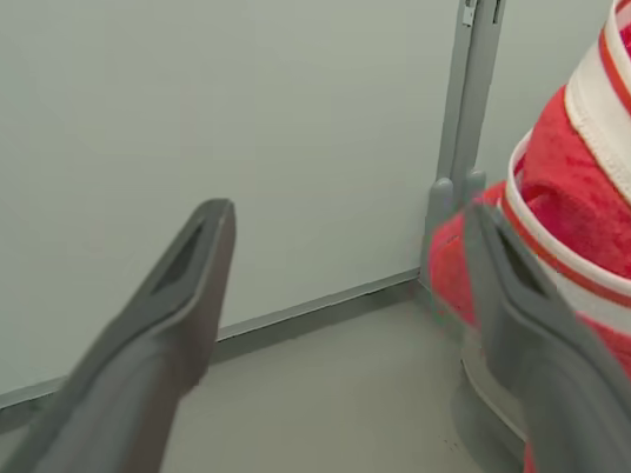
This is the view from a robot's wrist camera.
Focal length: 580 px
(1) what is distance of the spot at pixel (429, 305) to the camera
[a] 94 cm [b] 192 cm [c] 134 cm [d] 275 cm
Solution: a
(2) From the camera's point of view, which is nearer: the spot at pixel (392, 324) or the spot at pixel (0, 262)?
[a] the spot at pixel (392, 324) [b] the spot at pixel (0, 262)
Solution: b
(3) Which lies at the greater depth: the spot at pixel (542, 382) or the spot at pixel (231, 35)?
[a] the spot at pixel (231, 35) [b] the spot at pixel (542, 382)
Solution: a
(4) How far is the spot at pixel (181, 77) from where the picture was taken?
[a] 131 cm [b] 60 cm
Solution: b
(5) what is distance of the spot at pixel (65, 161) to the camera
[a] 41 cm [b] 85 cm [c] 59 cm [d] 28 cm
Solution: c
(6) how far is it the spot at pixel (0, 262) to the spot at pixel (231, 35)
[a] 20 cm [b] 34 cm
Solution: b
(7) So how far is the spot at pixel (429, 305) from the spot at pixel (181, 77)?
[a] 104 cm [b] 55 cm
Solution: b
